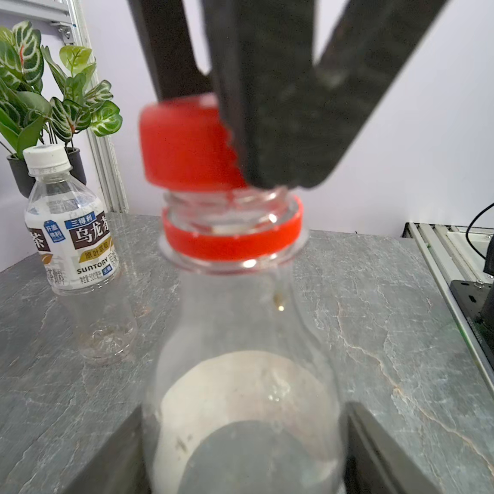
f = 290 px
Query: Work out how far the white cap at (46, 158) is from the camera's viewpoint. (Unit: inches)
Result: I'd estimate 9.4 in.
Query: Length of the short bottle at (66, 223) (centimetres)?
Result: Approximately 21.7 cm.
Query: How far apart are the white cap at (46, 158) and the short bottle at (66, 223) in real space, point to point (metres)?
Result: It comes to 0.051 m.
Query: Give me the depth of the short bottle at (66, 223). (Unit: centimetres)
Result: Roughly 24.9 cm.
